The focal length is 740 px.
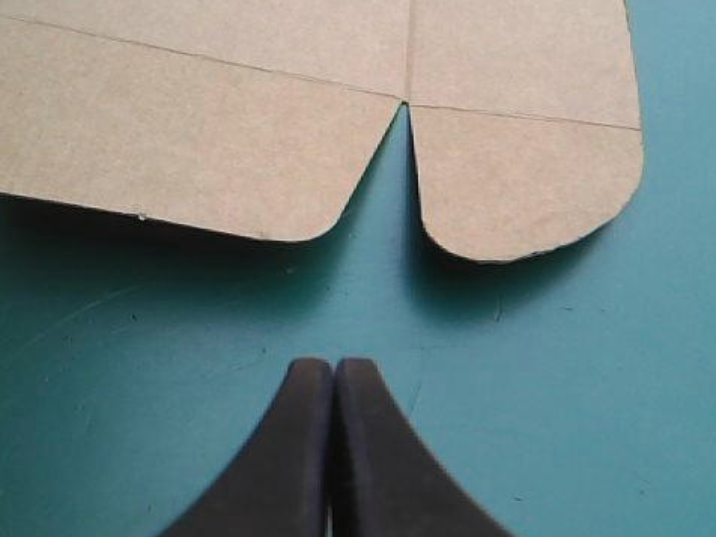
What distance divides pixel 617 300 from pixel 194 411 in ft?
0.509

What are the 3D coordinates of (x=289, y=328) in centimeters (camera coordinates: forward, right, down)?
(26.3, -2.4, 2.1)

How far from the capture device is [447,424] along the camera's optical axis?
0.250 m

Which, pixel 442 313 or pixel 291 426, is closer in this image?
pixel 291 426

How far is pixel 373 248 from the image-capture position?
0.279m

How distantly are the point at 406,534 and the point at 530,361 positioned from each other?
7.73 inches

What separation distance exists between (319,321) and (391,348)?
27mm

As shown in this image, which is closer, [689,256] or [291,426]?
[291,426]

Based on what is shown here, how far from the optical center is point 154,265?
0.271 meters

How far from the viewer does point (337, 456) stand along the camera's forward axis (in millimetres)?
101

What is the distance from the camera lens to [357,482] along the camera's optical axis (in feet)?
0.280

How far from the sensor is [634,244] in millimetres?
289

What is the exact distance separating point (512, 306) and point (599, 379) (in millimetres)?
38

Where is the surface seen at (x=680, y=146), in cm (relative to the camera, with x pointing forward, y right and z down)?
(31.2, 13.3, -5.1)

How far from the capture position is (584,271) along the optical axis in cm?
28.2

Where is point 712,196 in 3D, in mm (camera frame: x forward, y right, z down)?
(302, 140, -29)

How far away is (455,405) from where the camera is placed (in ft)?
0.831

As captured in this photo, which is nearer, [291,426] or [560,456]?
[291,426]

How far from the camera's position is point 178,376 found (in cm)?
25.3

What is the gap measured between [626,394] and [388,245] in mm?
96

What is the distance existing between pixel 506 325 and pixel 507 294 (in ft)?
0.043
